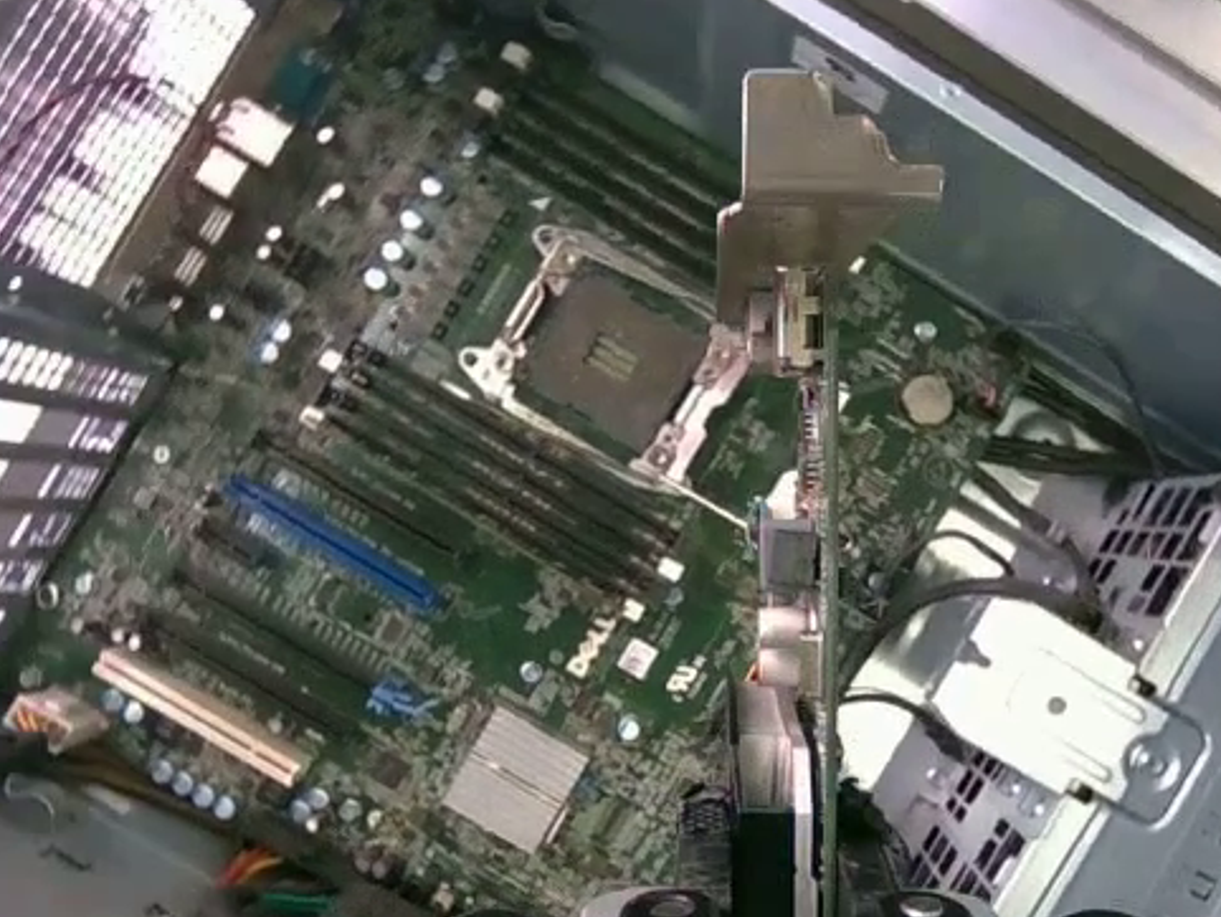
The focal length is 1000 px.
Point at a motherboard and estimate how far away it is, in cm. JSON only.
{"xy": [401, 594], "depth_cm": 37.7}
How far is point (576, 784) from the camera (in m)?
0.39
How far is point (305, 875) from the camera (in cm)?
36.6
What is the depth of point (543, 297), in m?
0.39
